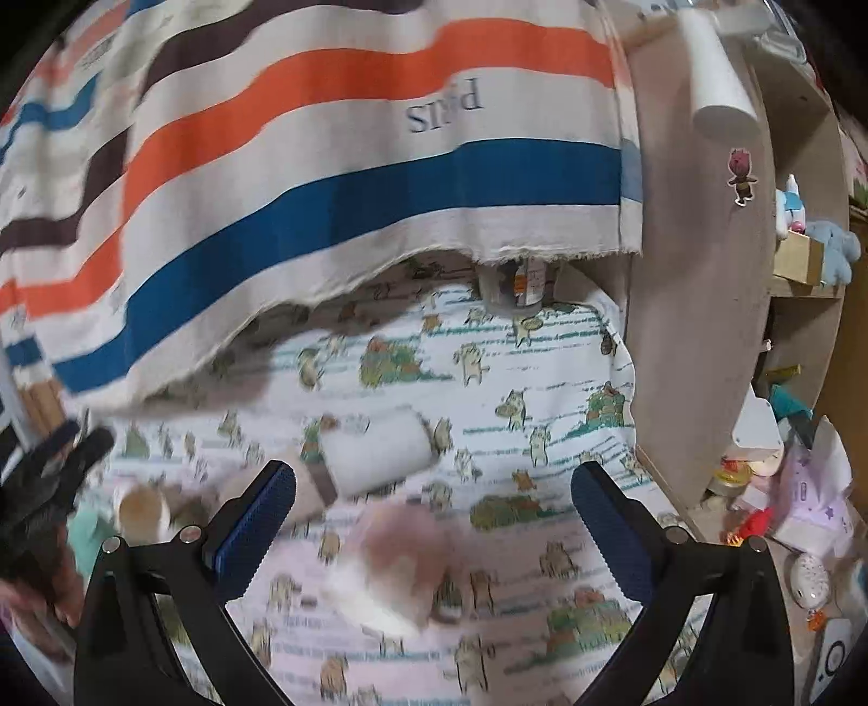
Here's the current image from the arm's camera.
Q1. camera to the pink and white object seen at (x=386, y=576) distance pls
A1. 185 millimetres

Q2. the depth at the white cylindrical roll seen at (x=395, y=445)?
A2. 340 millimetres

